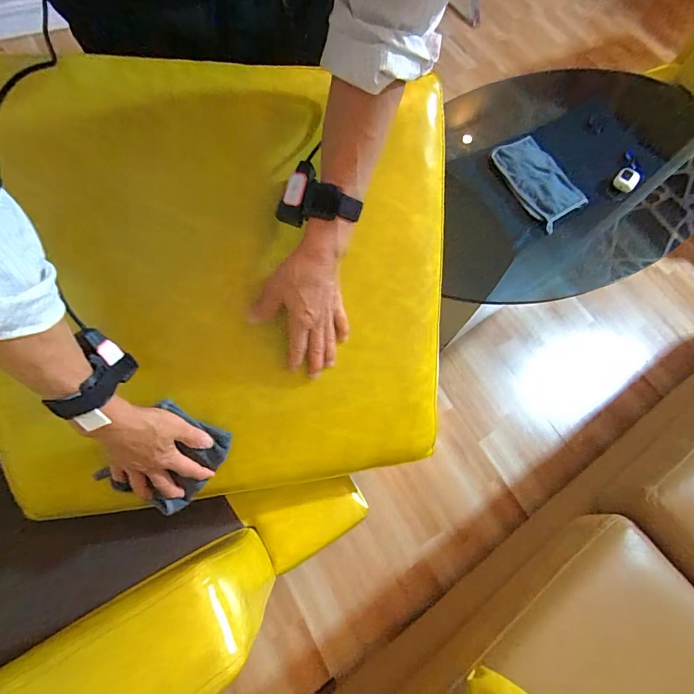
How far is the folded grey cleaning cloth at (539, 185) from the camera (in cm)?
85.8
